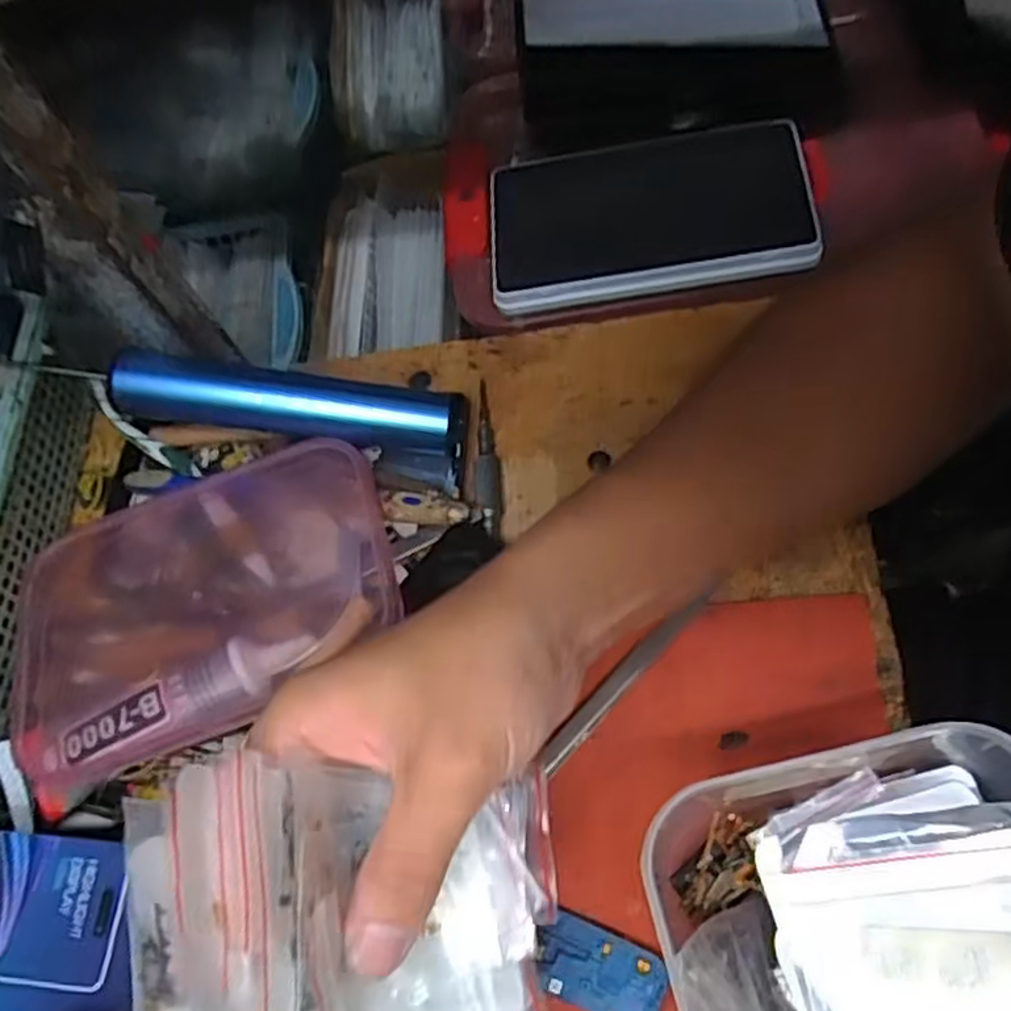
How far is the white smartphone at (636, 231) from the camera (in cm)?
47.1
